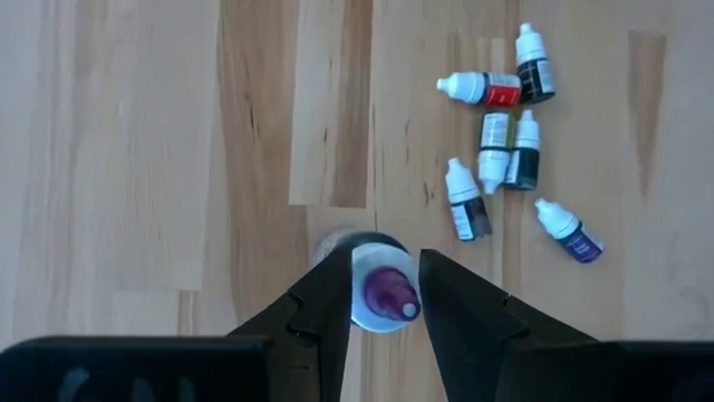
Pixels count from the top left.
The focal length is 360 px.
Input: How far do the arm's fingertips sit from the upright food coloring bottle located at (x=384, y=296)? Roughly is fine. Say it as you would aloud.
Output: One centimetre
